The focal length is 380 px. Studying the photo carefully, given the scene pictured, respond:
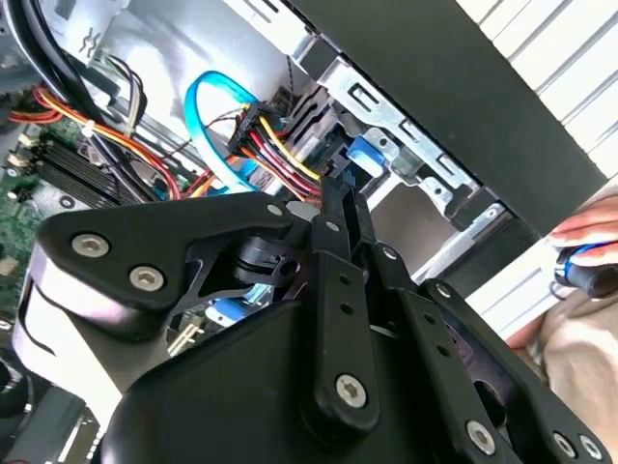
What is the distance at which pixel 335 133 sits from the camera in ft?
0.575

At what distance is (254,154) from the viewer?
0.577 ft

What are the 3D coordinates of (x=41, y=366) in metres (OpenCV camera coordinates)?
(-0.055, 0.028, 0.078)

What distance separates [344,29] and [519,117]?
0.243ft

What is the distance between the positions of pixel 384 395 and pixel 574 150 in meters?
0.134

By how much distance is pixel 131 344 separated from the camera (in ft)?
0.230

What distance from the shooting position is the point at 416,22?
126mm

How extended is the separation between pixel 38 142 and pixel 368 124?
265mm

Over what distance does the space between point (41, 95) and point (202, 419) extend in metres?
0.232

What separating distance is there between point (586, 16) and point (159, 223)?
352 millimetres

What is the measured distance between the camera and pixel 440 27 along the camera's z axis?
0.126m

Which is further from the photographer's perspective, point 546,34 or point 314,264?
point 546,34

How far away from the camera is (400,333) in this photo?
0.093m

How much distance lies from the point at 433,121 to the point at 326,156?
51 millimetres

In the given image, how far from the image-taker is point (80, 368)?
6.9 centimetres

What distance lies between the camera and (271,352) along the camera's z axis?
72mm

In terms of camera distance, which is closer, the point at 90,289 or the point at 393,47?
the point at 90,289

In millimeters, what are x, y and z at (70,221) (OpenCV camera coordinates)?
(-46, -2, 74)

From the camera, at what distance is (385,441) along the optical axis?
67mm

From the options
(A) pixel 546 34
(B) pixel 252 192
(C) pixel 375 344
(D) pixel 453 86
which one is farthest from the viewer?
(A) pixel 546 34

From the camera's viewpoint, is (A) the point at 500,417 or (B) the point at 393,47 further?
(B) the point at 393,47

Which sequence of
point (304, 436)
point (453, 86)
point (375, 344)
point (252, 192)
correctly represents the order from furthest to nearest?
point (453, 86), point (252, 192), point (375, 344), point (304, 436)

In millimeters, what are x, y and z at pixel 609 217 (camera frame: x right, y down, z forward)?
(275, -11, 344)
